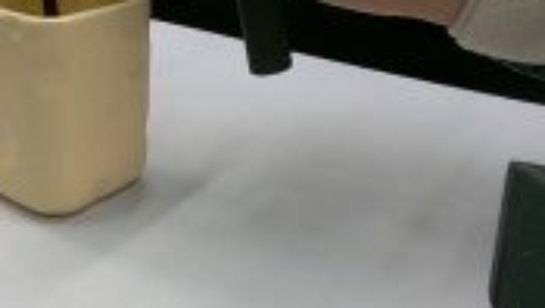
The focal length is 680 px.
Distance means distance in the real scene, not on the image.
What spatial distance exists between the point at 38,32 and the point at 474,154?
312 millimetres

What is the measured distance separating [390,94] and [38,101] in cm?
33.6

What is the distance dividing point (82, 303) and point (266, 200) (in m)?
0.134

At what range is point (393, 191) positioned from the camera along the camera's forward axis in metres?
0.422

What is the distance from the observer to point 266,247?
35.2 cm

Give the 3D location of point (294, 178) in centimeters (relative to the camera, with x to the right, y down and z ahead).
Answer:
(1.2, 1.5, 42.4)

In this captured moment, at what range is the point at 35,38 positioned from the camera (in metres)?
0.300

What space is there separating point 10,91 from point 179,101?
20.6 cm

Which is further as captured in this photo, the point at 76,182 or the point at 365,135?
the point at 365,135

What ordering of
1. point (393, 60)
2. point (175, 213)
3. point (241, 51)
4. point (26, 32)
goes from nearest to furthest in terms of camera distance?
point (26, 32), point (175, 213), point (241, 51), point (393, 60)

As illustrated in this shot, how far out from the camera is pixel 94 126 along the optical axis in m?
0.337

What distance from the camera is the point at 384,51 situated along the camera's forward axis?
3.258 feet

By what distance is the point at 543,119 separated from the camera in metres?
0.561

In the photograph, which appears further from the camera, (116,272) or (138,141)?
(138,141)

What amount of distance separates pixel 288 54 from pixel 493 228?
0.498 ft

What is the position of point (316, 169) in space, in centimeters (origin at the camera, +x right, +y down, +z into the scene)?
(2.6, 1.0, 43.9)

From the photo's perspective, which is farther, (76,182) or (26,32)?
(76,182)

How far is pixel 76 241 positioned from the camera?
335 millimetres

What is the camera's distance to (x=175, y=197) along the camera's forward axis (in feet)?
1.270

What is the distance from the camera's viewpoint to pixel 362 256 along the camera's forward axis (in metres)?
0.355

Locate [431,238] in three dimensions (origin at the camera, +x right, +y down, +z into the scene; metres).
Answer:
(0.084, 0.046, 0.380)

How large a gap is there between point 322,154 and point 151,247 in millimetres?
159

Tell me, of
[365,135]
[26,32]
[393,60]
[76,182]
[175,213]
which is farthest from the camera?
[393,60]
